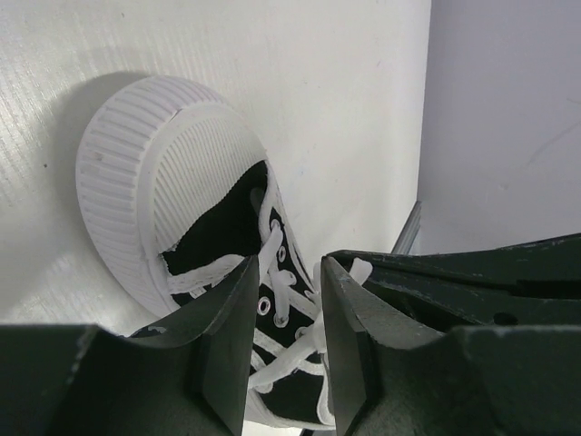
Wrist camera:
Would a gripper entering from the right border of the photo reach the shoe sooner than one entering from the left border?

No

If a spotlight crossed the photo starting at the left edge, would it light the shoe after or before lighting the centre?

Before

